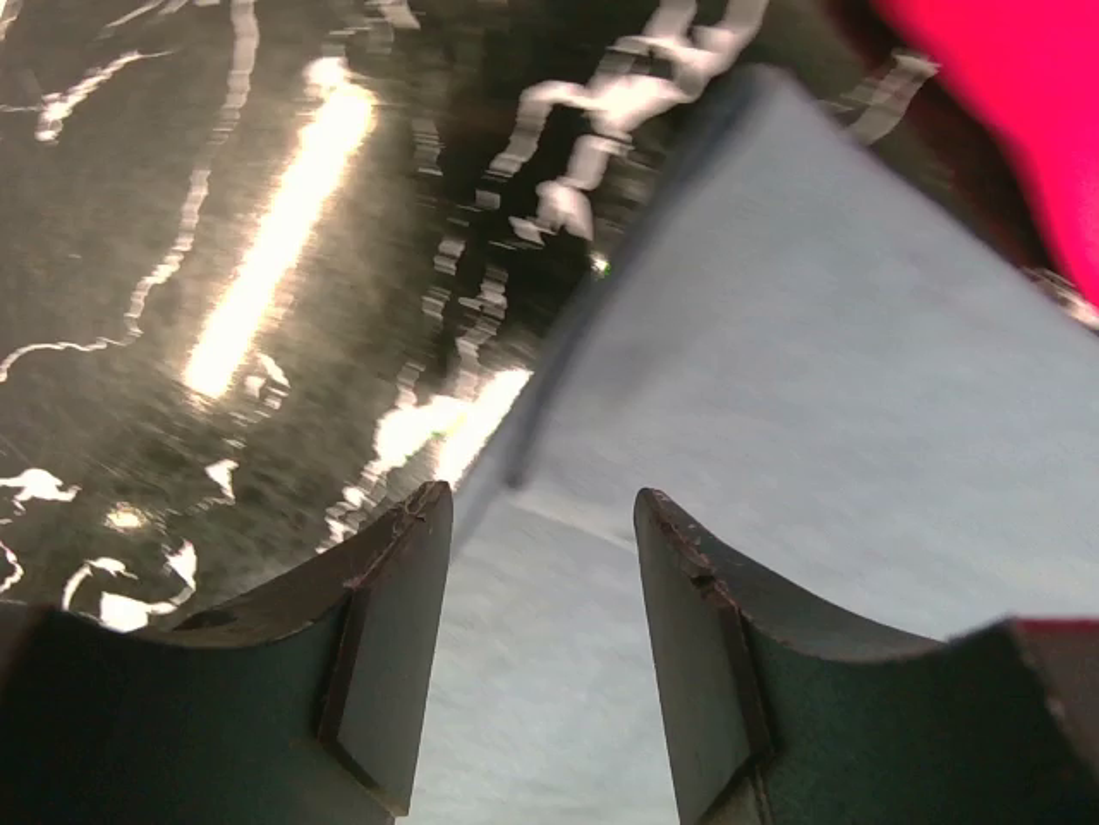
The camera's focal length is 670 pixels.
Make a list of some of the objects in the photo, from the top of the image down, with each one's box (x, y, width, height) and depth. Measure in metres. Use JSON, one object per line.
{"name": "red object", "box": [872, 0, 227, 304], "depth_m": 0.133}
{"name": "gray cloth", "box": [412, 72, 687, 753], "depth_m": 0.180}

